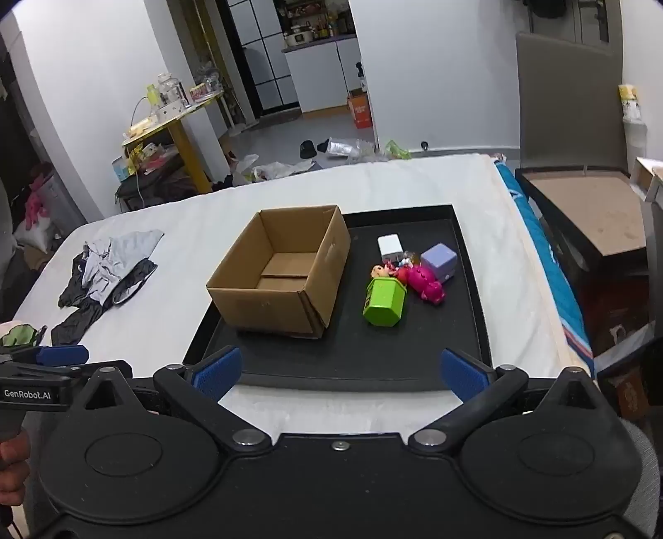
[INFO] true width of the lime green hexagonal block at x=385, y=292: 0.049 m
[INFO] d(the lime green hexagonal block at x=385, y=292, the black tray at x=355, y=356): 0.092 m
